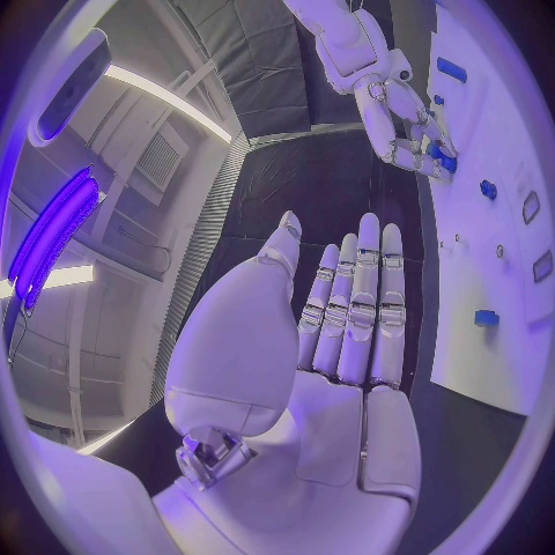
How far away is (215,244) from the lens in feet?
4.08

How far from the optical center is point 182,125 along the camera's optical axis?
1622mm

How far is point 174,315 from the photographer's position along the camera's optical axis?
4.282ft

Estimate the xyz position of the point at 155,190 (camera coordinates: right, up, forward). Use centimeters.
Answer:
(-175.1, 99.6, 167.2)

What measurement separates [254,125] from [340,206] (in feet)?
3.30

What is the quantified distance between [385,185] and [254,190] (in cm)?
87.9

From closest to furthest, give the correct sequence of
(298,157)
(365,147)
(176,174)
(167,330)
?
(365,147), (298,157), (167,330), (176,174)

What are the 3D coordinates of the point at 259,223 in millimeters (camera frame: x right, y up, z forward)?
(-135, 288, 997)

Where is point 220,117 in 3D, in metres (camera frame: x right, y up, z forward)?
(-0.988, 2.131, 1.972)

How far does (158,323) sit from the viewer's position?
1.42 meters

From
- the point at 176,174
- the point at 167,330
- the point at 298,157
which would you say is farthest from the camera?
the point at 176,174

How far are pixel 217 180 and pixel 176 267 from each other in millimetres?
892

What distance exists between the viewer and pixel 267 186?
1.05 m

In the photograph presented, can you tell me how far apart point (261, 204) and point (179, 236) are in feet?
4.08

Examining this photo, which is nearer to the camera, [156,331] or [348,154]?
[348,154]

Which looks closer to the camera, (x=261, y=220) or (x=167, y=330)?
(x=261, y=220)

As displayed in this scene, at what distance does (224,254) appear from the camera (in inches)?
42.33

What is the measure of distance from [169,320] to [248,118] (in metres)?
1.69

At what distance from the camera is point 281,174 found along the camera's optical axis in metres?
1.03

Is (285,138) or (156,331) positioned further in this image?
(156,331)

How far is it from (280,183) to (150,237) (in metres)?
1.97

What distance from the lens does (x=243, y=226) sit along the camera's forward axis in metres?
1.06

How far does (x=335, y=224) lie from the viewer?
78.0cm
